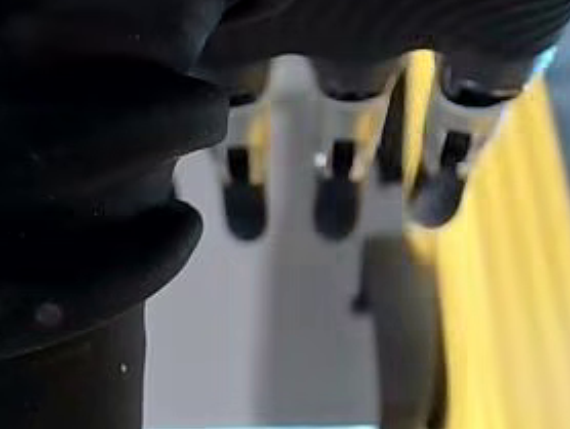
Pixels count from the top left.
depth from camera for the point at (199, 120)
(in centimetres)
I'd say 6.8 centimetres.
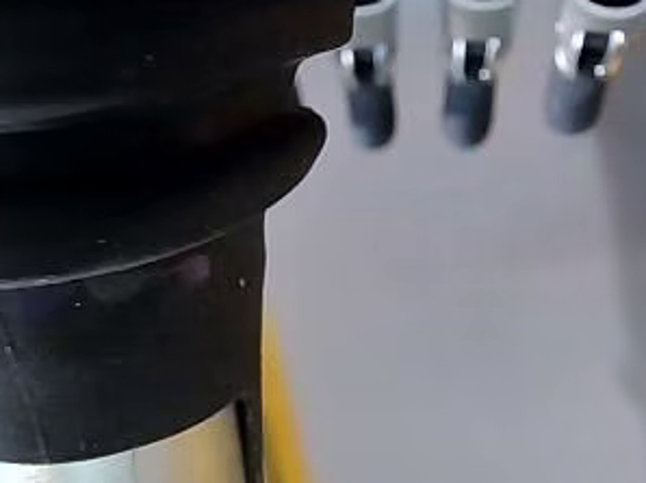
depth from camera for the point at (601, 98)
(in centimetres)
I'd say 17.6 centimetres.
